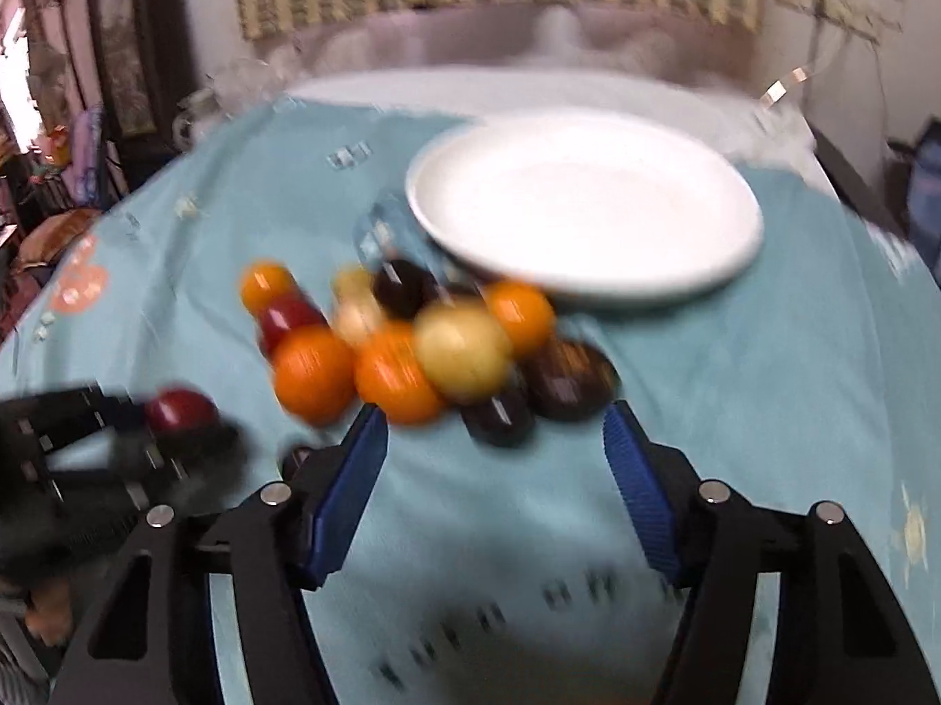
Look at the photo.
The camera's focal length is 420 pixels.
In a mirrored copy of the camera image, which side of the red fruit at <289, 313> would the wrinkled dark fruit at <503, 422> appear on: left or right? left
Because of the red fruit at <289, 313>, which side of the frame is the risky lane, left or right? left
